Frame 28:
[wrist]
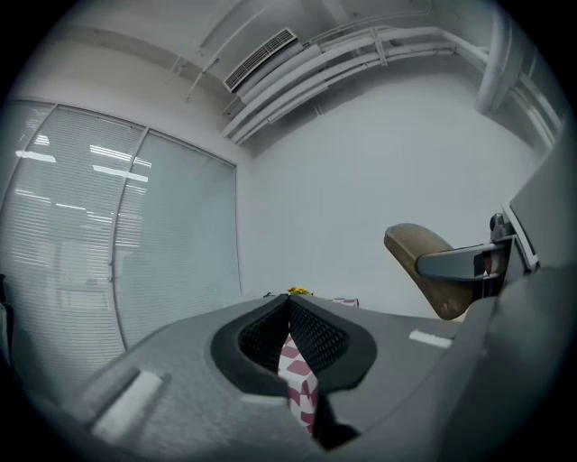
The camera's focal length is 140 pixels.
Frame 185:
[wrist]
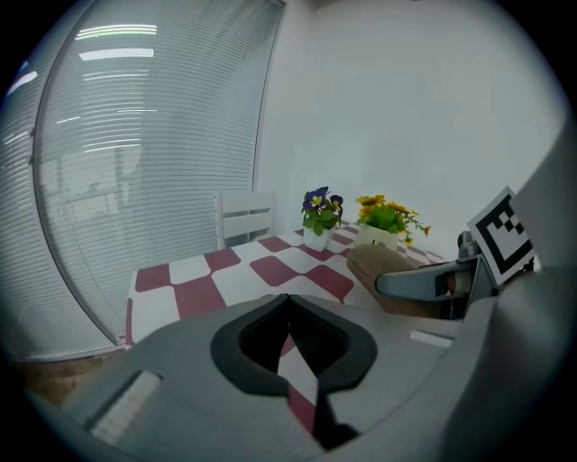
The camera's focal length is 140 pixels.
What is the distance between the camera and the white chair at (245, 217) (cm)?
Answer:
Maybe 71 centimetres.
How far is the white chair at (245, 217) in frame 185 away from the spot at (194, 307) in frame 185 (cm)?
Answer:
About 59 centimetres, straight-line.
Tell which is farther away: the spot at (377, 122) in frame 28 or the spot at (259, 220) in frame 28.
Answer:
The spot at (259, 220) in frame 28 is the more distant one.
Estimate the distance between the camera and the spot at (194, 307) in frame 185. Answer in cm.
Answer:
The depth is 15 centimetres.
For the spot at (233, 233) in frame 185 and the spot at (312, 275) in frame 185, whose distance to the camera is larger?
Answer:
The spot at (233, 233) in frame 185.
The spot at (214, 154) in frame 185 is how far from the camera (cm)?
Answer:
Its depth is about 56 centimetres.
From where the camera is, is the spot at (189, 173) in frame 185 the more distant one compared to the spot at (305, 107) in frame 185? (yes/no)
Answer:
No
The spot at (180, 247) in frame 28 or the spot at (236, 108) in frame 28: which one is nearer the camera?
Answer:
The nearer one is the spot at (180, 247) in frame 28.
